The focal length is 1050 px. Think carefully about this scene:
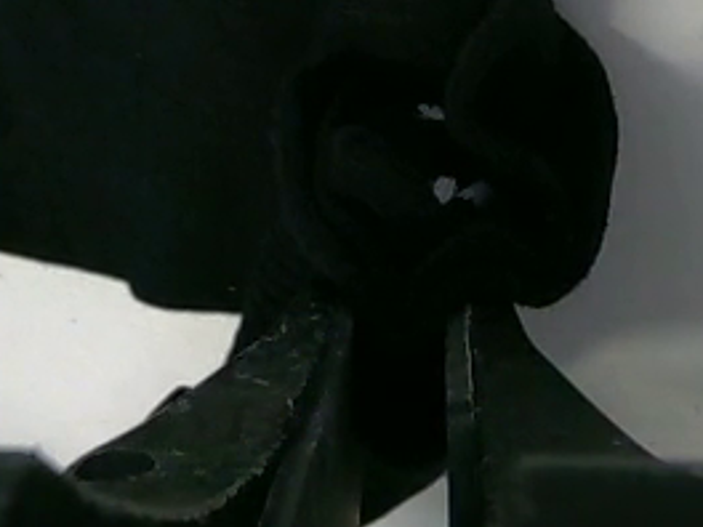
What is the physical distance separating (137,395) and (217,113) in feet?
0.411

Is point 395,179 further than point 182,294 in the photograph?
No

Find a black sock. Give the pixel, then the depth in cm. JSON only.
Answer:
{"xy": [33, 78], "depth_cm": 19.3}

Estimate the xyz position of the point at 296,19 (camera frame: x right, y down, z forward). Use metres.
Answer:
(-0.008, -0.036, 0.154)

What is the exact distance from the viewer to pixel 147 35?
0.172 m

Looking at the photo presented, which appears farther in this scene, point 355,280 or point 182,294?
point 182,294

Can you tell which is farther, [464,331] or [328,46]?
[328,46]

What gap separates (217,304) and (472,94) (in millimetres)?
89

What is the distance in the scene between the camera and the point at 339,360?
0.104 meters

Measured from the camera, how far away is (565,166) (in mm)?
136

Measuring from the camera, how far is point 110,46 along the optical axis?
17.8cm

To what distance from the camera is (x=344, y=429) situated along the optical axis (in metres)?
0.087

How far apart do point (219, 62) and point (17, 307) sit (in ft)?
0.474

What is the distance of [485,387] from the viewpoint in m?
0.093

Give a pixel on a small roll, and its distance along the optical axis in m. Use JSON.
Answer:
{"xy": [469, 134], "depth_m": 0.131}

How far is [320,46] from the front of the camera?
0.146 meters

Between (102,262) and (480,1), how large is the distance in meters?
0.111

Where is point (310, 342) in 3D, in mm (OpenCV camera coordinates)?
(-4, 8, 107)

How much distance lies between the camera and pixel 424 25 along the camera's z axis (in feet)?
0.444
